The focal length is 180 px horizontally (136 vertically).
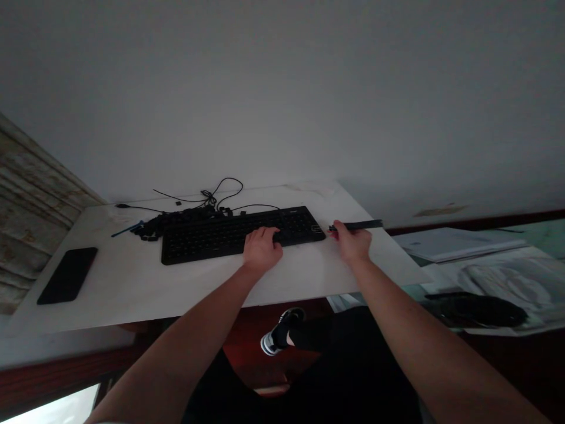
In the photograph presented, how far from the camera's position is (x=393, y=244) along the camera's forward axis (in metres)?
0.531

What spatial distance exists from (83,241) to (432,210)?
4.776 feet

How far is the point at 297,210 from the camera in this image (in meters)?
0.555

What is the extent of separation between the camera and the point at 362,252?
0.428 meters

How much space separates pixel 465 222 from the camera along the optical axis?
44.37 inches

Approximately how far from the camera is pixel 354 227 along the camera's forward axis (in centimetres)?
47.2

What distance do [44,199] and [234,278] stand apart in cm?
54.1

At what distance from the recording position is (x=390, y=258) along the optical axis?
1.677ft

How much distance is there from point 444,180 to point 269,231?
109.6 centimetres

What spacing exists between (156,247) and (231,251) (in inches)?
7.86

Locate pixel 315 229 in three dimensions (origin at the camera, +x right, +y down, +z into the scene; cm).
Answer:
(8.3, 6.0, 52.3)

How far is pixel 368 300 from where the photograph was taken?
1.230 ft

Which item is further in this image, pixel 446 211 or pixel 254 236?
pixel 446 211

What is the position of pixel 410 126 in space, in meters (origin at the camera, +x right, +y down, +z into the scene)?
(0.554, -0.514, 0.982)

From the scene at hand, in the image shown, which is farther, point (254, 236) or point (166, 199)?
point (166, 199)

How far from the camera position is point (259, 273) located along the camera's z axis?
1.217 ft

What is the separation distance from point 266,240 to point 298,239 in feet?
0.335

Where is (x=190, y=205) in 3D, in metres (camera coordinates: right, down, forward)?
(-0.289, -0.029, 0.535)

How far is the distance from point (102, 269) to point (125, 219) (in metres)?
0.188

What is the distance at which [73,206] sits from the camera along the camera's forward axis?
43.2cm

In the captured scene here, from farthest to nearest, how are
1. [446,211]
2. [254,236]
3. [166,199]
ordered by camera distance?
[446,211], [166,199], [254,236]

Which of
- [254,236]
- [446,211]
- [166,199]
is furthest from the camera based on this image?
[446,211]
